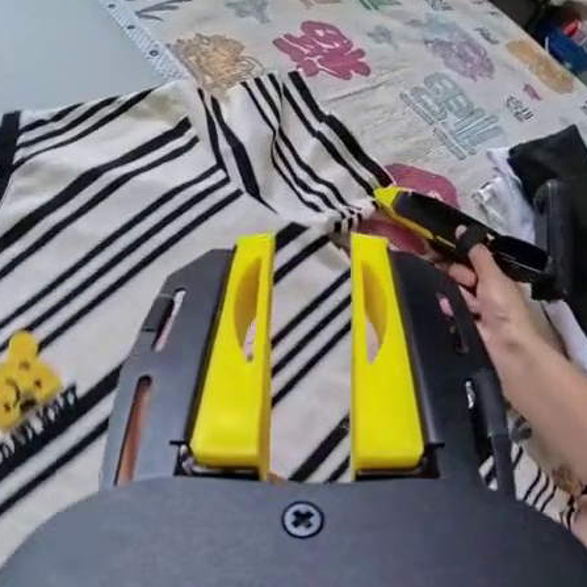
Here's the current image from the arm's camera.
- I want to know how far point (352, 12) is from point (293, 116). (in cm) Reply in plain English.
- Measured in 3D, the distance from point (352, 12) to point (293, 116) is 31.0 centimeters.
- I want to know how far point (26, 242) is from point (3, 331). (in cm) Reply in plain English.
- Measured in 3D, the distance from point (26, 242) to point (3, 331) is 7.9 centimeters.
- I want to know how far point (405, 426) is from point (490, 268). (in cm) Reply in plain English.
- Measured in 3D, the distance from point (405, 426) to point (490, 268) is 30.0 centimeters.
